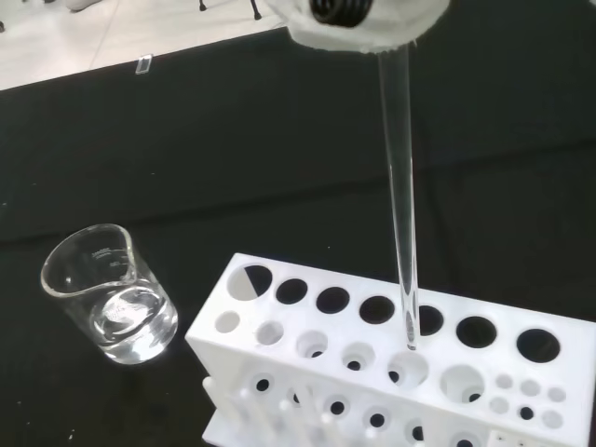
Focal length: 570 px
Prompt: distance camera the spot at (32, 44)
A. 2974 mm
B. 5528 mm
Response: A.

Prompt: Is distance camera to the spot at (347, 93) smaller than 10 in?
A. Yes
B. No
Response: B.

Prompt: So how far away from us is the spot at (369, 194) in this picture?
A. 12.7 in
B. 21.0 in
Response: B.

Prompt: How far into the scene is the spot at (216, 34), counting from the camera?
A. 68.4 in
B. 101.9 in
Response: B.

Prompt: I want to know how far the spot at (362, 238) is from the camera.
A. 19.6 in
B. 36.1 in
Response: A.

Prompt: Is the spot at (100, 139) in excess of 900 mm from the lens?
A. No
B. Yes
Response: A.

